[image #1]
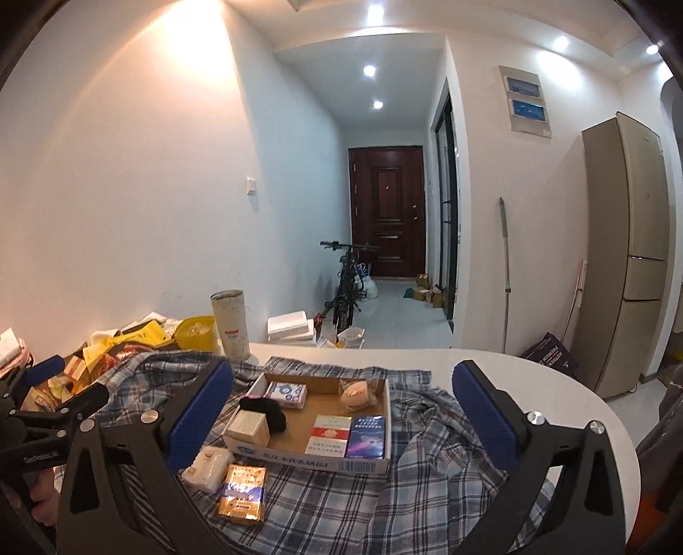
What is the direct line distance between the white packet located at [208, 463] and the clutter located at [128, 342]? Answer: 40.7 cm.
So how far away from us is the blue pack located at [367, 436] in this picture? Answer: 33.8 cm.
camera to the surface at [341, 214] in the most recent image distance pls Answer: 357.0 cm.
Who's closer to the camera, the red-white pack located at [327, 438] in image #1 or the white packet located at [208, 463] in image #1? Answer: The white packet.
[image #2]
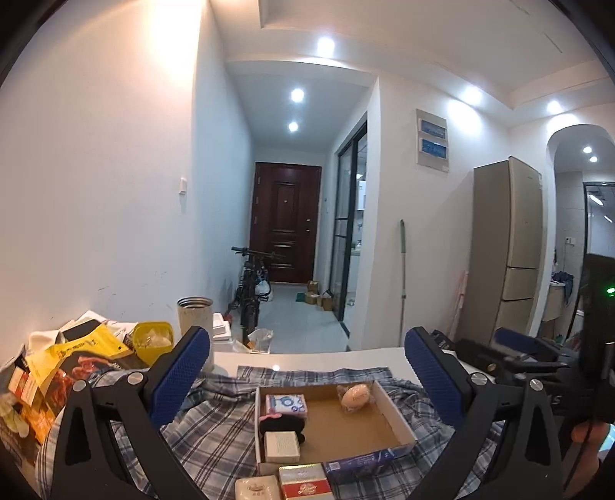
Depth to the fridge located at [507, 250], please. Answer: 127.2 cm.
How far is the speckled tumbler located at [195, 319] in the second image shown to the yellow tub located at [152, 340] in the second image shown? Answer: 14.0 cm.
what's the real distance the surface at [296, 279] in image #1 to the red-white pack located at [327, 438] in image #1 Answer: 184.8 cm.
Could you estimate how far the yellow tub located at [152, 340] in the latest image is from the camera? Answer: 43.3 cm.
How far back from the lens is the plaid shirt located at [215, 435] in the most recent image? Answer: 28.7 cm.
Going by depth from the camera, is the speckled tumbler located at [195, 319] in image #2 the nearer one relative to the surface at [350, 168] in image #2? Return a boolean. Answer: True
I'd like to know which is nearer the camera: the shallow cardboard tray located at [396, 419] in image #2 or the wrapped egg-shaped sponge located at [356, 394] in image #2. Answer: The shallow cardboard tray.
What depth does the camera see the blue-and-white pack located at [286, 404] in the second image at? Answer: 36.7 cm.
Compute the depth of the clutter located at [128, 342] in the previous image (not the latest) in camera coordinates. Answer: 47.3 cm.
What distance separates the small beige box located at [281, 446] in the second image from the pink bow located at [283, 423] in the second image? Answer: 4.3 cm.
